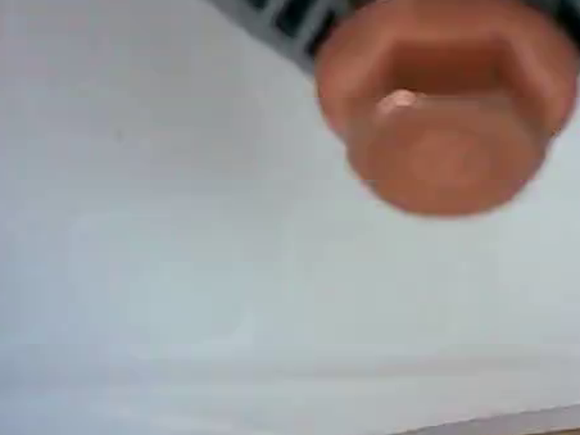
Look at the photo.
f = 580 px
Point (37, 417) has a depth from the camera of 12 inches.
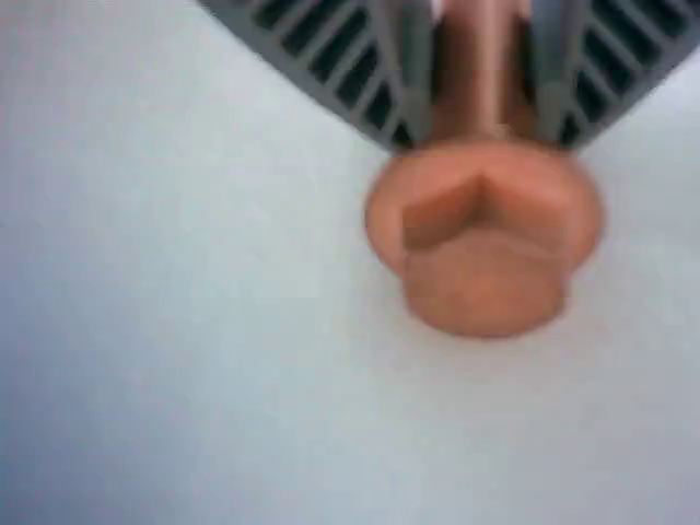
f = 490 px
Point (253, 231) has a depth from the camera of 5 inches.
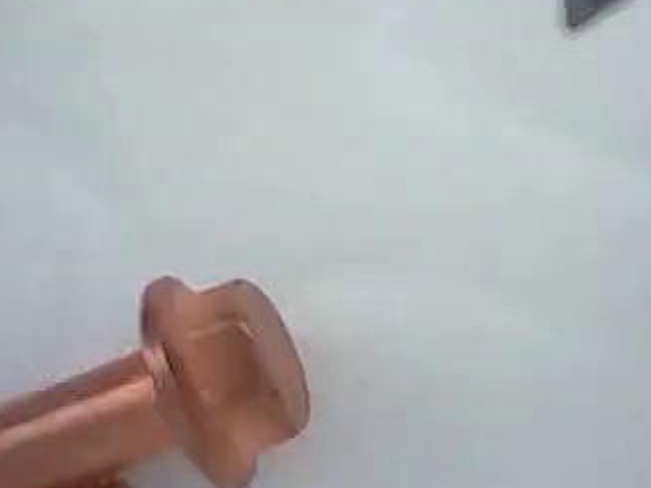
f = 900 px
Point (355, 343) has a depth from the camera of 8 inches.
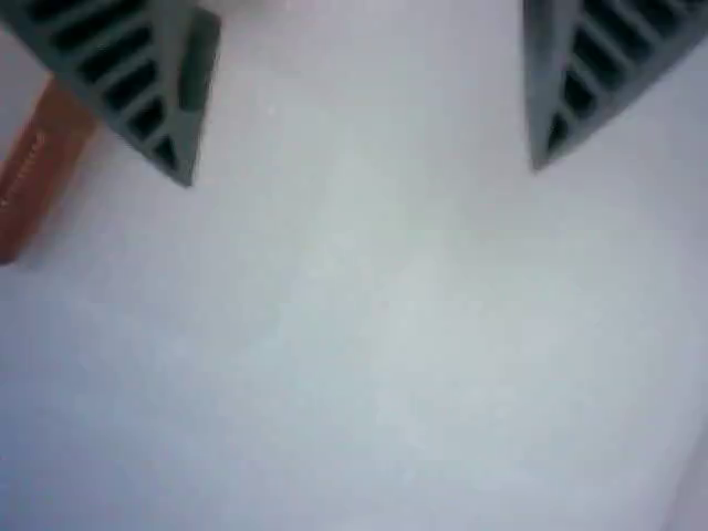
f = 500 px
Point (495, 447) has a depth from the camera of 7 inches.
